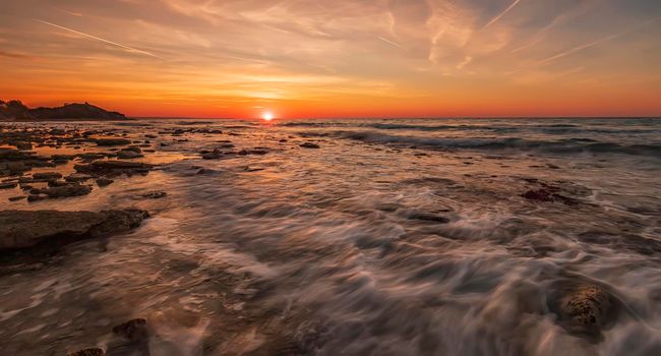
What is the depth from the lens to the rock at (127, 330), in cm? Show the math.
Edge pixels: (111, 330), (146, 327)
Actual size across the line of sight ≈ 33.5 cm
Size in the image = √((146 - 111)² + (330 - 327)²) = 35 px
Focal length ≈ 340 px
Distance from the camera = focal length × actual size / size in the image = 340 × 33.5 / 35 = 325.4 cm
